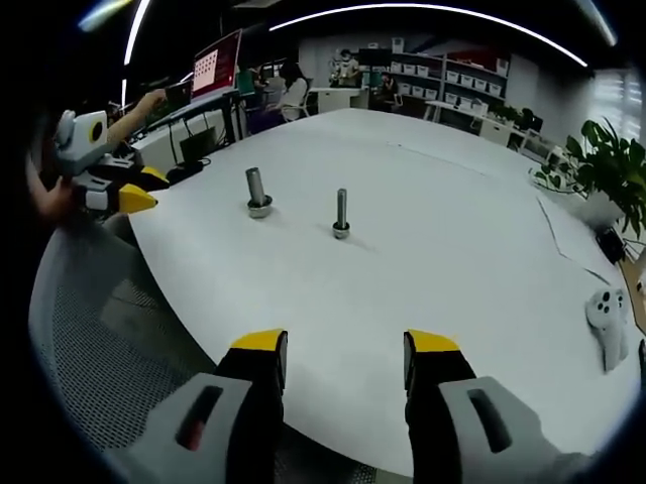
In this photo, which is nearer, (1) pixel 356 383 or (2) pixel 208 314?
(1) pixel 356 383

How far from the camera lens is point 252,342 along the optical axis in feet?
0.283

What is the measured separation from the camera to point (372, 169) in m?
0.391

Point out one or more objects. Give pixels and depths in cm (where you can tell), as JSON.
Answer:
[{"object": "grey mesh chair", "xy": [92, 333]}, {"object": "white controller", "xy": [608, 313]}, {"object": "thin threaded stud", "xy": [342, 210], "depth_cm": 22.7}, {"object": "thick bolt", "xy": [256, 188], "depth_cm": 25.9}]

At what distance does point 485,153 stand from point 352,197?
0.595 metres

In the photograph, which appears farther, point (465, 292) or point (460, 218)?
point (460, 218)

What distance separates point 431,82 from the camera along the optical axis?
143.05 inches

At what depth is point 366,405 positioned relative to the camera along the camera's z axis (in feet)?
0.396

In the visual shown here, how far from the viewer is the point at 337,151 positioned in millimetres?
471

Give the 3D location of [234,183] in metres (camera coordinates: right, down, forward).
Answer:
(-0.195, -0.113, 0.371)

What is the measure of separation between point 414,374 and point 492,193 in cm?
43.7

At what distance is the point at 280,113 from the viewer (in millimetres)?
2034

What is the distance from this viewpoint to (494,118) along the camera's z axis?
205.2 centimetres

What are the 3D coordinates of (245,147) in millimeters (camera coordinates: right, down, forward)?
(-261, -275, 544)

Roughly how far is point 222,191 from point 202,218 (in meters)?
0.083

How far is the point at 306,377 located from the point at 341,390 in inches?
1.14

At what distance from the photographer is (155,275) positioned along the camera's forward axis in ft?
0.671

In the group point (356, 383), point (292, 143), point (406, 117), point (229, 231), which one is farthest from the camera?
point (406, 117)
